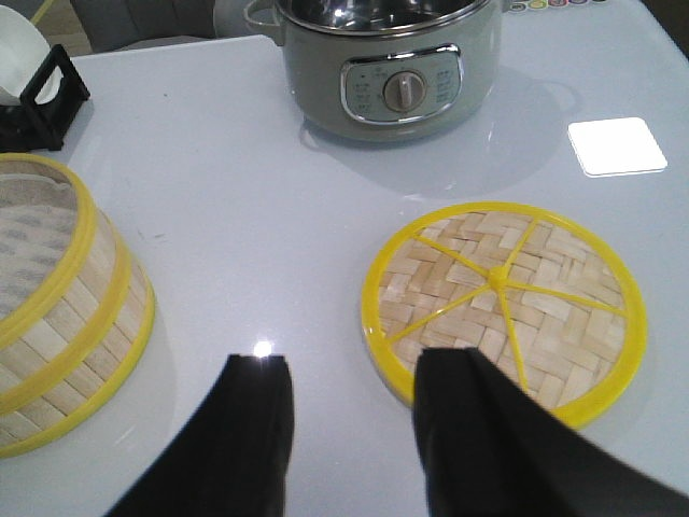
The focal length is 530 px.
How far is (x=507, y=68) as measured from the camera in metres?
0.67

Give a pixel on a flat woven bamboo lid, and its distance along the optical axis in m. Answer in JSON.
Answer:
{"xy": [503, 296], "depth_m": 0.409}

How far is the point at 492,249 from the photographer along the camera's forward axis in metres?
0.45

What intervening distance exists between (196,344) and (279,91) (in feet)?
1.24

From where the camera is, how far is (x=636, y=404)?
38.7 cm

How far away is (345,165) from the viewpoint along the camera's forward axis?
1.939 feet

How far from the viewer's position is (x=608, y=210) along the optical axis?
19.89 inches

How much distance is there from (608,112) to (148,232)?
51.9 centimetres

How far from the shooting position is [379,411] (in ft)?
1.33

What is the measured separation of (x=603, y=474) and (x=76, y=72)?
2.626ft

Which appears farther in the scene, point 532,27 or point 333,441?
point 532,27

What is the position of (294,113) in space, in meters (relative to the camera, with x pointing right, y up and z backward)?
(-0.059, 0.166, -0.665)

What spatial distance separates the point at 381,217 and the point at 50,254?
0.966 ft

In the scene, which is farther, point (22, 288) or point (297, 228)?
point (297, 228)

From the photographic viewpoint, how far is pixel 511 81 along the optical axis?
65.2 cm

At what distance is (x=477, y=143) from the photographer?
0.59 meters

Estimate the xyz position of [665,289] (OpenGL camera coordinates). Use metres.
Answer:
(0.270, -0.036, -0.445)

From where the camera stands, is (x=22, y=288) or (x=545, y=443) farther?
(x=22, y=288)
